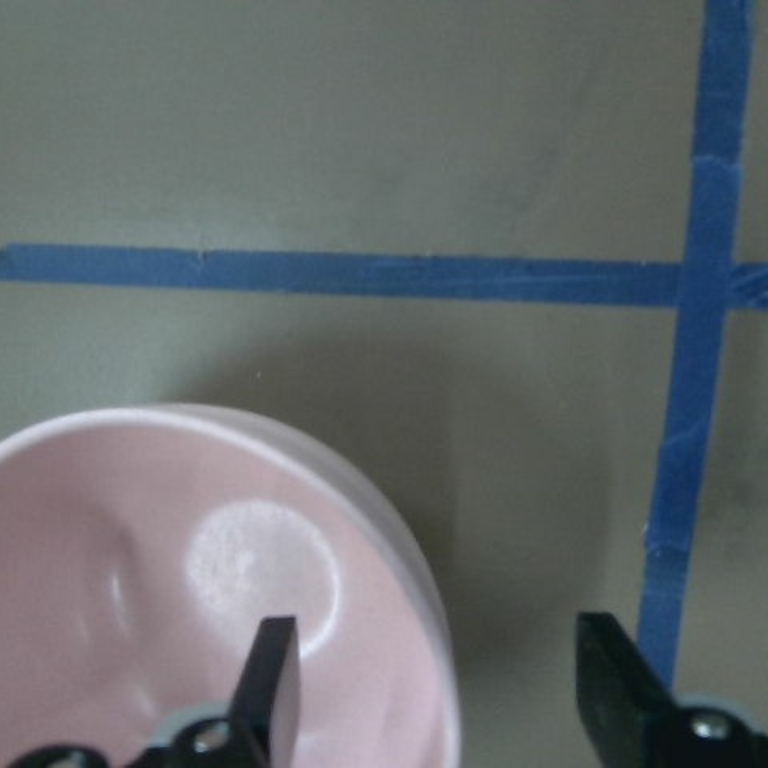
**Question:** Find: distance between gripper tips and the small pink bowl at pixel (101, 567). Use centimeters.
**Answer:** 9.2 cm

